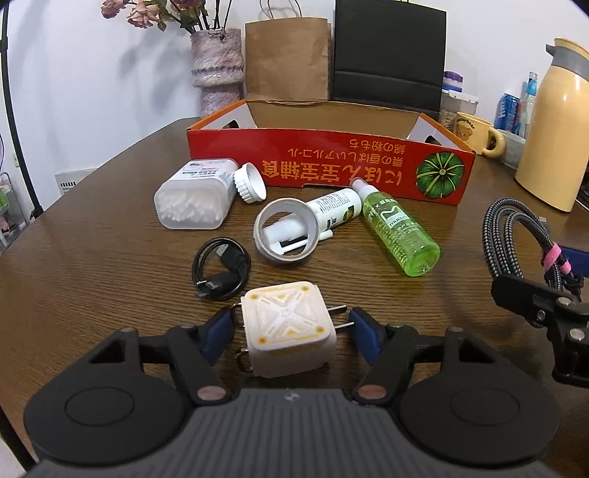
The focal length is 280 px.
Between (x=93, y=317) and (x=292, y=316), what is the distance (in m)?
0.15

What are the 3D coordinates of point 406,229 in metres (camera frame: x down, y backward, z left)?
(-0.012, -0.195, -0.086)

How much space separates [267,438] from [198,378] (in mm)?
29

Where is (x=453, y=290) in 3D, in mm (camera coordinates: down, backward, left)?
(35, -185, -124)

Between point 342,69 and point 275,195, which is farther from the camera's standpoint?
point 342,69

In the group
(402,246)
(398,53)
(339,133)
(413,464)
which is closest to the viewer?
(413,464)

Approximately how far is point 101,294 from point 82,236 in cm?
11.2

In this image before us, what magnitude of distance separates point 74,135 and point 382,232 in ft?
3.84

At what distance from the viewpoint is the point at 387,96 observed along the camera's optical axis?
52.9cm

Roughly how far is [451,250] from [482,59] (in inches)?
27.63

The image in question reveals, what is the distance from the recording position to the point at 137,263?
0.683 feet

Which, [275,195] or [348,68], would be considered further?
[348,68]

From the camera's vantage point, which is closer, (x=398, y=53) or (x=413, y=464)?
(x=413, y=464)

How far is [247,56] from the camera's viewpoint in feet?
1.85

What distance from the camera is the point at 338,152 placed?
0.27 m

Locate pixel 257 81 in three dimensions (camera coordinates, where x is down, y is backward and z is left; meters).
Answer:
(-0.410, -0.594, 0.088)

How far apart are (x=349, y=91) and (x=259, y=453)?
0.64 metres

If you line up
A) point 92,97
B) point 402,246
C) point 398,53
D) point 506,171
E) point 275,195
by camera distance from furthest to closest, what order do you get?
point 92,97 > point 398,53 > point 506,171 > point 275,195 > point 402,246

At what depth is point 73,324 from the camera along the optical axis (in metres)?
0.15

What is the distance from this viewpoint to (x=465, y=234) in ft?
0.81

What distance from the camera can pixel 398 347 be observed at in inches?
3.29

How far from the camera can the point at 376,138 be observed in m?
0.25

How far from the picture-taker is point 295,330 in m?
0.12
